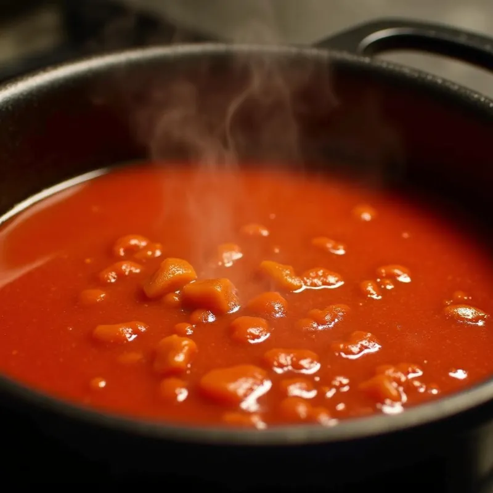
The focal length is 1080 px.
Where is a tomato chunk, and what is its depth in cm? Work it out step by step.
Location: (235, 385)
Opposite edges: (200, 386), (271, 384)
Size in the image = √((271 - 200)² + (386 - 384)²) = 71 px
Actual size ≈ 3.0 cm
Depth = focal length × actual size / size in the image = 1080 × 3.0 / 71 = 45.6 cm
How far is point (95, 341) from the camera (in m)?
0.50
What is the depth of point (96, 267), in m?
0.56
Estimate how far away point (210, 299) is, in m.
0.51
